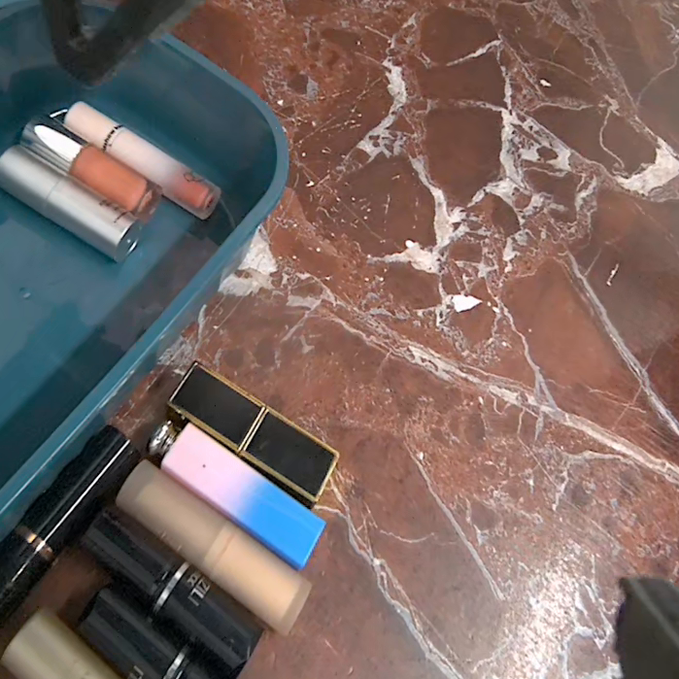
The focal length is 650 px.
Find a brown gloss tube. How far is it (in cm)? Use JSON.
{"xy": [256, 578], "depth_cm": 25.3}
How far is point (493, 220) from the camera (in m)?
0.395
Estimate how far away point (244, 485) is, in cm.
26.9
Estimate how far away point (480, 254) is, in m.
0.380
